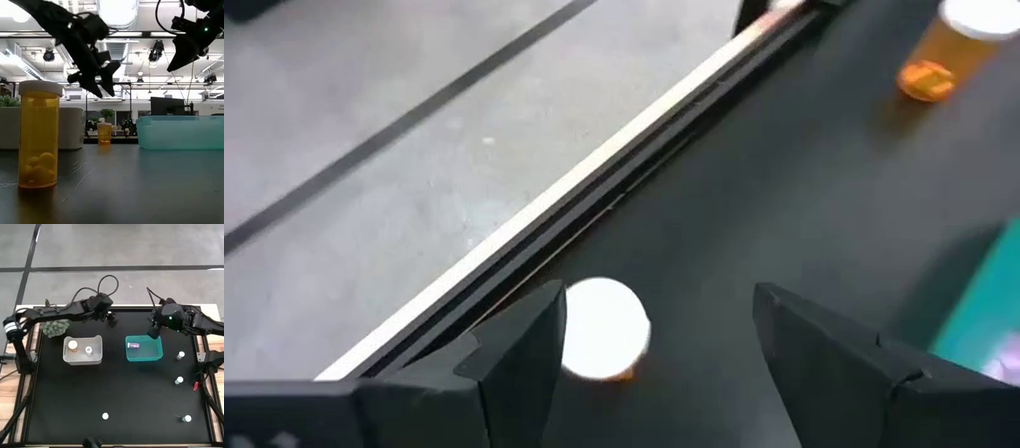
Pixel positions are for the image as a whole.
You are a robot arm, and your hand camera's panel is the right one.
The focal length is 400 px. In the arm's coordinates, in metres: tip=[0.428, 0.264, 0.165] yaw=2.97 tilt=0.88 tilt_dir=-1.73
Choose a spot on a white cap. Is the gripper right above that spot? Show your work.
White cap: pixel (604, 330)
Where the gripper would land: (650, 387)
Error right in the picture ≈ -0.022 m
Error up in the picture ≈ 0.014 m
Picture right, in the arm's axes = (cos(yaw), sin(yaw)) = (cos(2.97), sin(2.97)) = (-0.985, 0.171)
Picture up, in the arm's axes = (-sin(yaw), cos(yaw)) = (-0.171, -0.985)
Move = error right × picture right + error up × picture up = -0.022 × (-0.985, 0.171) + 0.014 × (-0.171, -0.985) = (0.019, -0.018) m
Target = tip + move = (0.428, 0.264) + (0.019, -0.018) = (0.447, 0.246) m
Distance to move = √(0.019² + (-0.018)²) = 0.026 m
Lined up (within 0.02 m)? 0.026 ≥ 0.02, so no
